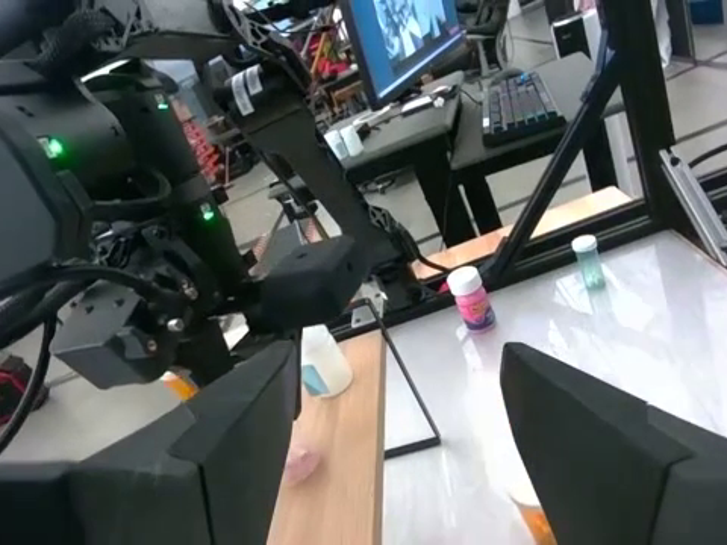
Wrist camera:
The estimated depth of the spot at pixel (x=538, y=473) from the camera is 9 centimeters.
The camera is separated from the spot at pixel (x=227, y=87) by 45 centimeters.
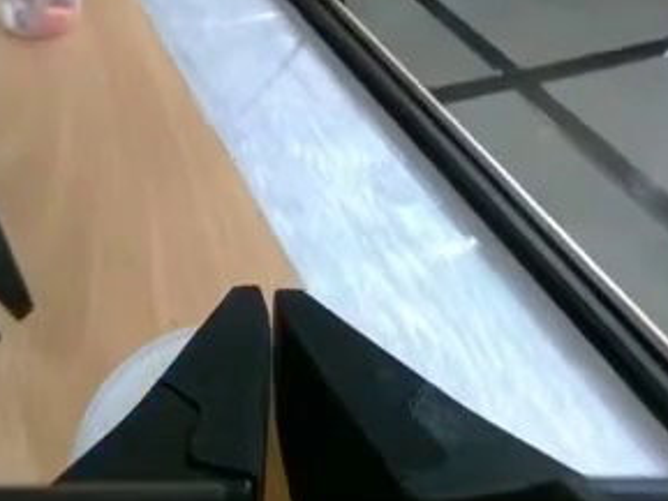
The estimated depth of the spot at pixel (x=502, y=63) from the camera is 217 centimeters.
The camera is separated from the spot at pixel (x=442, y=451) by 7 centimeters.
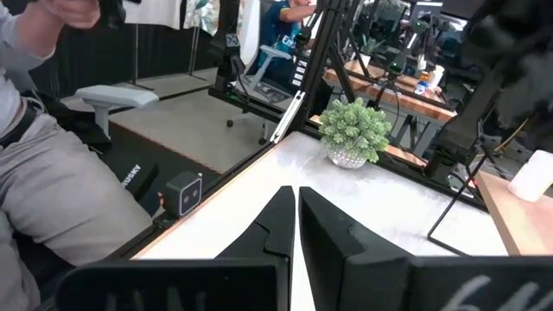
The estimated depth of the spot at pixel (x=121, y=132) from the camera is 226 centimeters.
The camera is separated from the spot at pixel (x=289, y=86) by 235 centimeters.
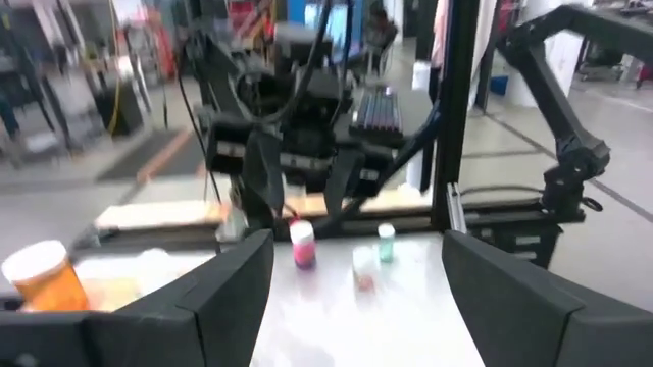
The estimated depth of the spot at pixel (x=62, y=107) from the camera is 339 centimeters.
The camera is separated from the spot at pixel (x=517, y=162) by 261 centimeters.
